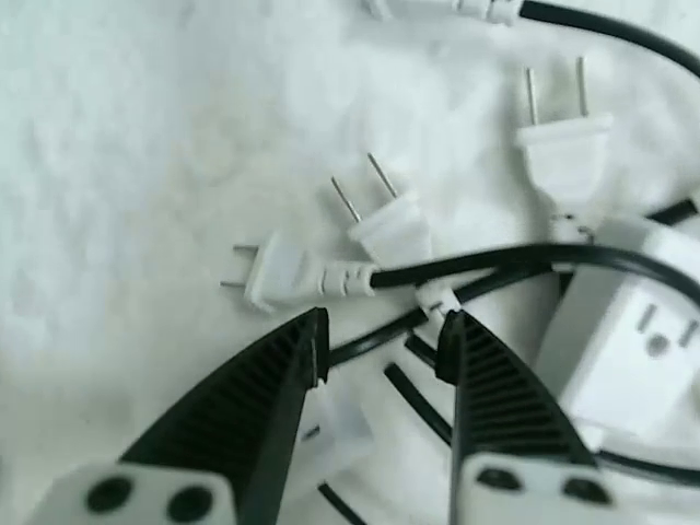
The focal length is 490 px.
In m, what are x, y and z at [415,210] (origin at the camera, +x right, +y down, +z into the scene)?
(0.016, -0.016, 0.147)

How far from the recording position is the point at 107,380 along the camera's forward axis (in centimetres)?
18.4

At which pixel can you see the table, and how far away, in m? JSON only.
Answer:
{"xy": [131, 131], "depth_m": 0.169}

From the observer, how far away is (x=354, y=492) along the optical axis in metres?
0.164

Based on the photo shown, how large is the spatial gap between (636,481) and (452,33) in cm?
13.8

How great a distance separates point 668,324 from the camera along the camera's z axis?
0.113 metres

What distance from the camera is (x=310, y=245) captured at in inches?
6.20

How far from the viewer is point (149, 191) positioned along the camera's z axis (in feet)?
0.559

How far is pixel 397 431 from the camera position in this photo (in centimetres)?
15.7

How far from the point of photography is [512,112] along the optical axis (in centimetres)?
13.8

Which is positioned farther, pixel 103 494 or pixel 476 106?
pixel 476 106

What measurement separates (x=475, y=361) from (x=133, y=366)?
0.130 metres

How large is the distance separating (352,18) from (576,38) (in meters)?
0.063

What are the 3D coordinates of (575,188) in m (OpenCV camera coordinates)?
(0.055, -0.019, 0.126)

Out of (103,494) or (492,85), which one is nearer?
(103,494)

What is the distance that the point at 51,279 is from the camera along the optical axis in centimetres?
18.5

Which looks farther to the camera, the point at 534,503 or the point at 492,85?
the point at 492,85

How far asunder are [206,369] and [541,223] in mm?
120

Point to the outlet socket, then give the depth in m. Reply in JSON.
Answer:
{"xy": [634, 350], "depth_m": 0.114}
